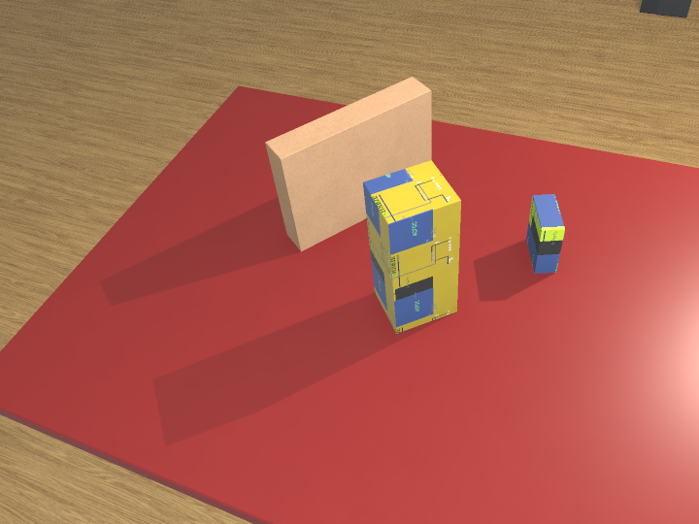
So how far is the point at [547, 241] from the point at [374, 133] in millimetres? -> 291
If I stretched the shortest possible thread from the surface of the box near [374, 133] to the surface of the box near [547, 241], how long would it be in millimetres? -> 191
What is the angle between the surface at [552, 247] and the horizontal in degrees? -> 90
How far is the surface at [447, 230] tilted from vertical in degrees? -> 0
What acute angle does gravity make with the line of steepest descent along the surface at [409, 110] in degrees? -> 0
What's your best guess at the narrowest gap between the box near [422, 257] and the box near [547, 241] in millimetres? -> 133
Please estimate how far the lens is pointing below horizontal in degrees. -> 48
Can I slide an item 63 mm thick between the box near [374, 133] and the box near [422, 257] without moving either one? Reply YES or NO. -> YES
